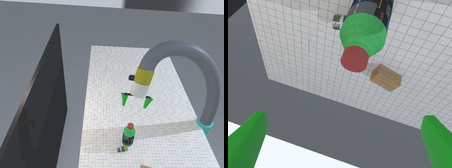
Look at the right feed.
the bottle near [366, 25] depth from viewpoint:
214 millimetres.
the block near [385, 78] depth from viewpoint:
395 millimetres.
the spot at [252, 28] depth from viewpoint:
1772 millimetres.
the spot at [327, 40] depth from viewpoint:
395 millimetres.
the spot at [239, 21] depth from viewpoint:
1754 millimetres.
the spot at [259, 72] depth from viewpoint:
2400 millimetres.
